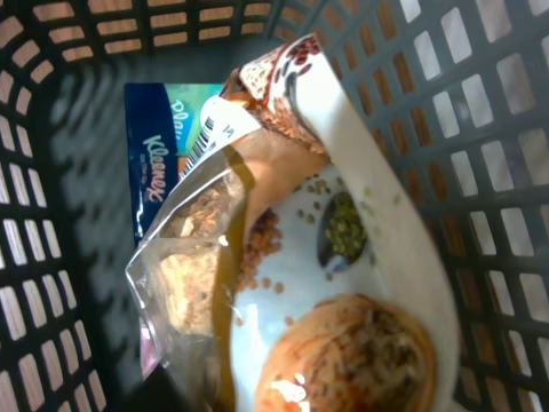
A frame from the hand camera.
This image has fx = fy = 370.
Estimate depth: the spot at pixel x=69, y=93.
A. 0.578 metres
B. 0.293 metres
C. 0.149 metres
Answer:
B.
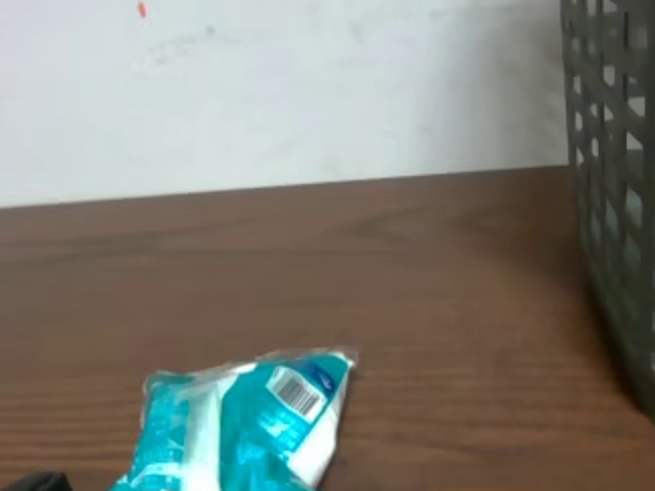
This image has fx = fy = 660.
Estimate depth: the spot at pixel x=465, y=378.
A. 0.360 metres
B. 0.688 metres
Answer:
A.
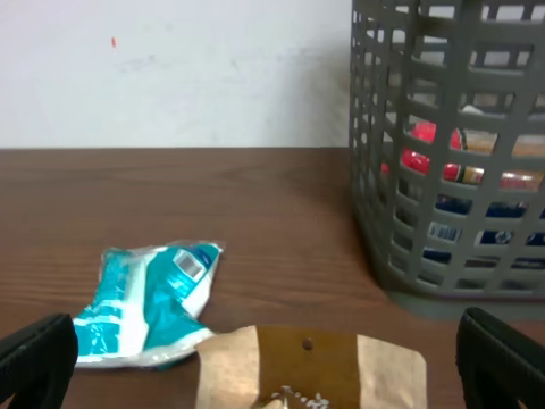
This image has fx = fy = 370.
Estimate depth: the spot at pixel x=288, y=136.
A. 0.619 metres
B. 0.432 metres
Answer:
A.
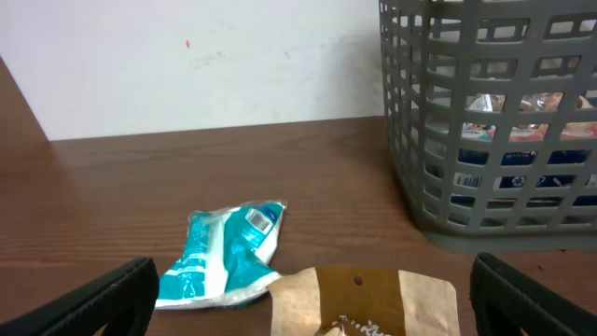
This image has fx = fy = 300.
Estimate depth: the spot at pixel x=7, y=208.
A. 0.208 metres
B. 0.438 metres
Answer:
B.
